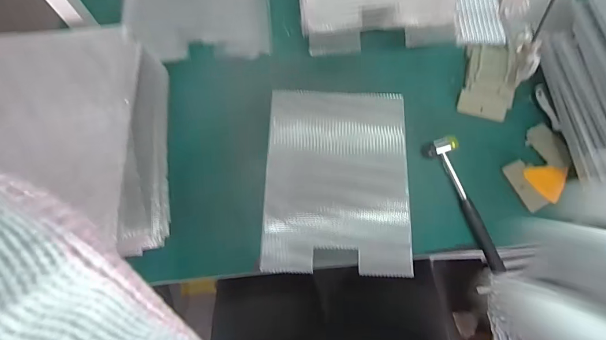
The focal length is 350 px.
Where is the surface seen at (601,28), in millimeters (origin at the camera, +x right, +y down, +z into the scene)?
(443, -211, 523)

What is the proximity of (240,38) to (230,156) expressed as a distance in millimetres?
235

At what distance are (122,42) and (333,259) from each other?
1.568ft

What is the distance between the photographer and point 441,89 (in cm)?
70.6

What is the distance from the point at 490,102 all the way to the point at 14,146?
76.4 cm

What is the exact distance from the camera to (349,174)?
616 millimetres

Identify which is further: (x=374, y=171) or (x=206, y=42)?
(x=206, y=42)

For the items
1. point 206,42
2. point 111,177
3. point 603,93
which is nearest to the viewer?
point 111,177

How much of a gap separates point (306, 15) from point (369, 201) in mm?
343

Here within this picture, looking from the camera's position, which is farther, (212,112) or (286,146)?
(212,112)

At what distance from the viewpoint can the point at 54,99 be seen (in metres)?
0.503

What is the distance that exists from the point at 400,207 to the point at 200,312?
86.3cm

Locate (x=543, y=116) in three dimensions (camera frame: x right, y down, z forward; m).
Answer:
(0.442, -0.099, 0.646)

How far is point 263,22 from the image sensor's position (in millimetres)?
711

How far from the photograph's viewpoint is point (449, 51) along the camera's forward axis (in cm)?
68.3

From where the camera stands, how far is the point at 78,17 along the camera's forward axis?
573 millimetres

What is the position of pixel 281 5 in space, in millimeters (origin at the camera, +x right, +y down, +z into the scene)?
(-43, -339, 723)

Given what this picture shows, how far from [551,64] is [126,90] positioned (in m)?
0.707

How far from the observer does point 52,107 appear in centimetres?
49.8

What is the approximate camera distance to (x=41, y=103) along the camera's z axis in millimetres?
499

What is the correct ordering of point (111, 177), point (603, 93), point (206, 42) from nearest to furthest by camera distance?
1. point (111, 177)
2. point (603, 93)
3. point (206, 42)

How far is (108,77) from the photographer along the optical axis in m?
0.515

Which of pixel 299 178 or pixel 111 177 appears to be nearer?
pixel 111 177
